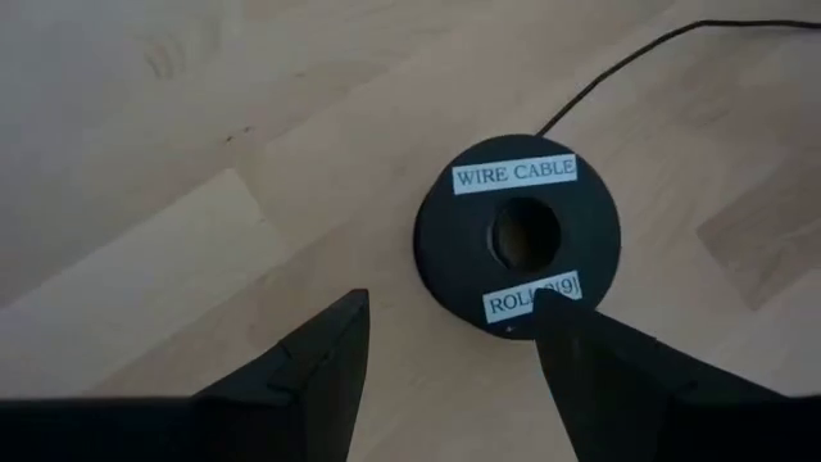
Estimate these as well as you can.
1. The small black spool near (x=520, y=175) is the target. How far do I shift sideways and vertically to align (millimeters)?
25 mm to the right, then 27 mm up
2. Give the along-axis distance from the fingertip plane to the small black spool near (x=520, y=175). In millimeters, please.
38 mm
